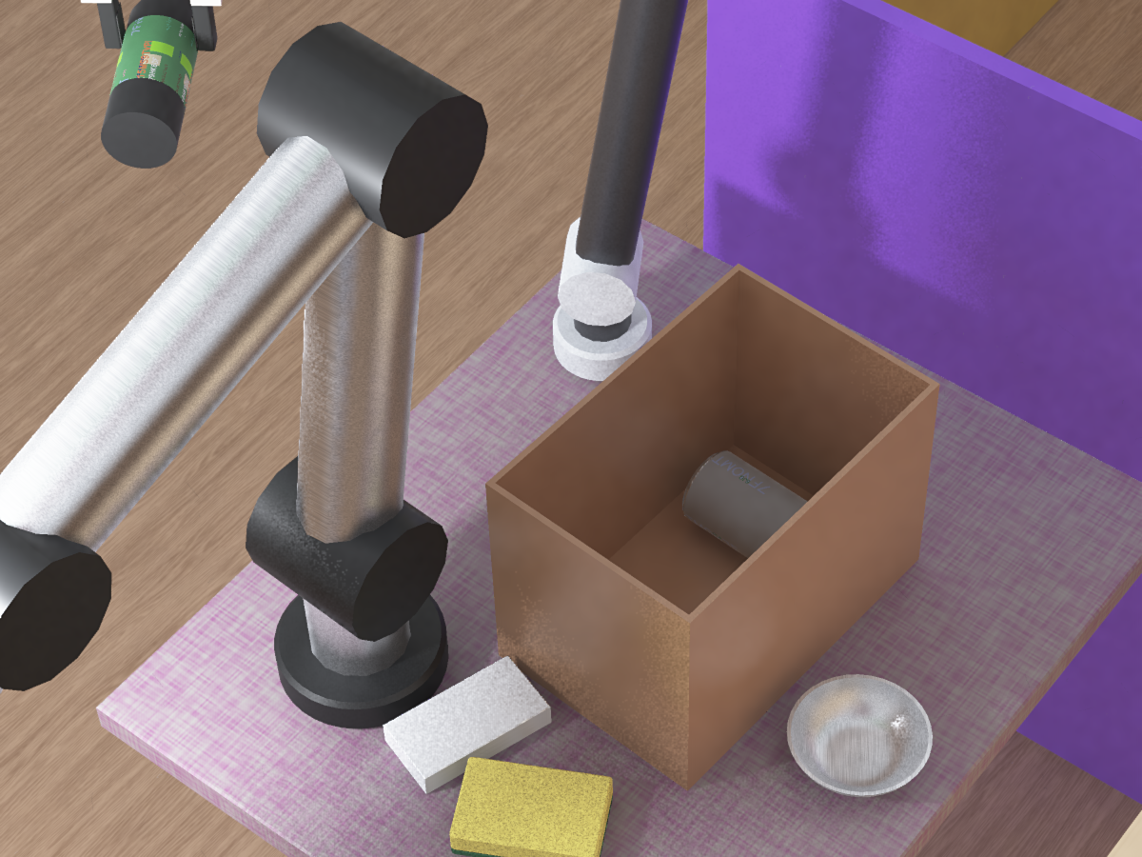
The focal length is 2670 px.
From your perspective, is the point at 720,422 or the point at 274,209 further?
the point at 720,422

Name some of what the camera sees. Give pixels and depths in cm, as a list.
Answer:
- sponge [529, 811]: 204.4 cm
- box [467, 724]: 210.3 cm

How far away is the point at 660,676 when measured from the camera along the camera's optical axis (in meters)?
1.998

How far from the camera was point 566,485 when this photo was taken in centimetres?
210.0

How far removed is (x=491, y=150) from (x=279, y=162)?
1760 millimetres

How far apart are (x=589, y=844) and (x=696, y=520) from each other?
321 mm

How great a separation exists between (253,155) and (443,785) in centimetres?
159.8

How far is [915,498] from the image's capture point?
7.040 feet

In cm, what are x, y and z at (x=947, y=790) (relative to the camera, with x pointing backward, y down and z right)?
(-207.8, 28.2, 29.3)

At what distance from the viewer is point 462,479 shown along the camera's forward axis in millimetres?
2295

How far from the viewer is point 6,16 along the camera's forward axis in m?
3.717

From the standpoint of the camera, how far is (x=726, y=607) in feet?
6.414

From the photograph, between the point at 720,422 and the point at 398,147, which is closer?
the point at 398,147

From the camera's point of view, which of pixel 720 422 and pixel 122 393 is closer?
pixel 122 393

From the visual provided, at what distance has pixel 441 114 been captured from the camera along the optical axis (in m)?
1.751

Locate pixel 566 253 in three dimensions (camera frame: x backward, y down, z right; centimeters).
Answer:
(-230.5, -15.1, -0.4)

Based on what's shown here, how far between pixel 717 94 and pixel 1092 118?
1.395ft

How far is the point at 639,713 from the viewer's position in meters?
2.061
